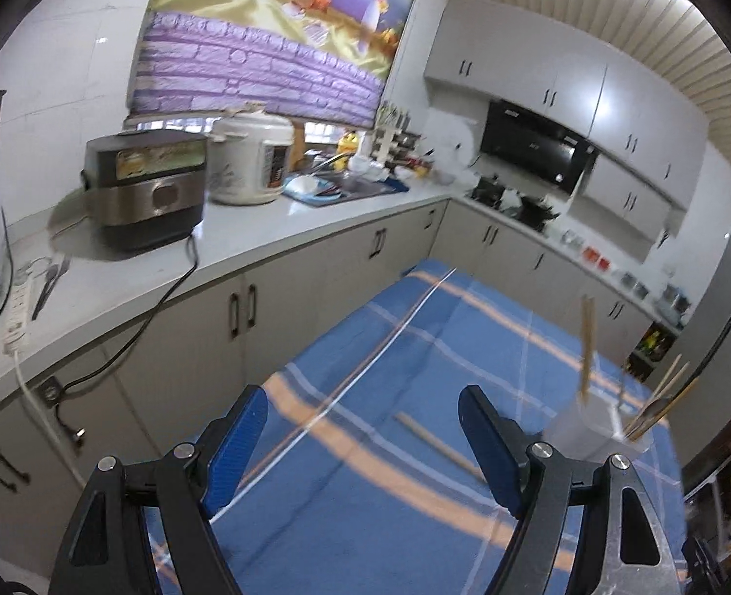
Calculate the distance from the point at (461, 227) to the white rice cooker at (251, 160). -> 1.779 m
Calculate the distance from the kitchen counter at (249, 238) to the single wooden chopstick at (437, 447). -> 0.606 m
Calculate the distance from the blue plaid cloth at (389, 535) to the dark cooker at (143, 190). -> 0.644 m
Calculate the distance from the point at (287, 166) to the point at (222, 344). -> 0.563 m
